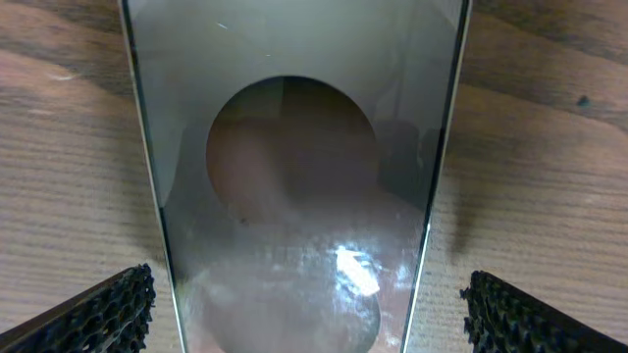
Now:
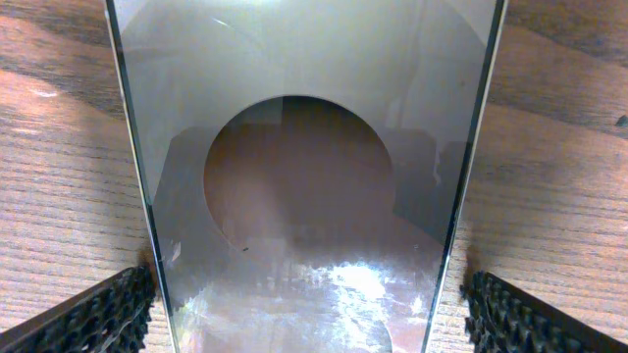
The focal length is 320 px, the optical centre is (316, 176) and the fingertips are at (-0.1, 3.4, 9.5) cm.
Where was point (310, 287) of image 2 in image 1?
[305, 255]
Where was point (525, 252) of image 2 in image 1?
[500, 224]
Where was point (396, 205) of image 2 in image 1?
[382, 177]
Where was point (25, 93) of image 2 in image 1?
[41, 77]
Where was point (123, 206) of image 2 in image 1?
[130, 183]
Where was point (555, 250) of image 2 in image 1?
[528, 221]
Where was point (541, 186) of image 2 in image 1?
[512, 162]
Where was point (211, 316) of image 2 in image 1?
[212, 285]
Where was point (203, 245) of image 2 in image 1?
[205, 217]
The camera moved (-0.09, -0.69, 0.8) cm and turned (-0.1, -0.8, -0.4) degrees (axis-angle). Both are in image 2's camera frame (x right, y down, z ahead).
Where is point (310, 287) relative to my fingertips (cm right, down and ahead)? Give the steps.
Same point in image 1: (305, 255)
Lens distortion: small
Without the rotation = (305, 255) rotated by (0.1, 0.8, 0.4) degrees = (309, 254)
Disparity in y = 254 - 287 = -33 px
Pixels from centre = 254 - 176 = 78 px
Depth = (focal length × move down - pixels from centre × move ahead) / disparity = (320 × (-0.69) - 78 × 0.8) / (-33) = (-220.8 - 62.4) / (-33) = -283.2 / (-33) = 8.6 cm
Right of the camera = (x - centre x) × depth / focal length = (310 - 316) × 8.6 / 320 = -0.2 cm
Down from the camera = (y - centre y) × depth / focal length = (287 - 176) × 8.6 / 320 = 3.0 cm
Offset = (right, down, depth) - fingertips = (-0.2, 3.0, 8.6) - (-0.1, 3.4, 9.5) = (-0.1, -0.4, -0.9) cm
Between the fingers? yes
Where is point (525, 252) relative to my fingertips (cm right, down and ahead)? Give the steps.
Same point in image 1: (500, 224)
Lens distortion: small
Without the rotation = (500, 224) rotated by (0.1, 0.8, 0.4) degrees = (506, 225)
Disparity in y = 225 - 252 = -27 px
Pixels from centre = 225 - 176 = 49 px
Depth = (focal length × move down - pixels from centre × move ahead) / disparity = (320 × (-0.69) - 49 × 0.8) / (-27) = (-220.8 - 39.2) / (-27) = -260 / (-27) = 9.6 cm
Right of the camera = (x - centre x) × depth / focal length = (525 - 316) × 9.6 / 320 = 6.3 cm
Down from the camera = (y - centre y) × depth / focal length = (252 - 176) × 9.6 / 320 = 2.3 cm
Offset = (right, down, depth) - fingertips = (6.3, 2.3, 9.6) - (-0.1, 3.4, 9.5) = (6.4, -1.1, 0.1) cm
Between the fingers? no
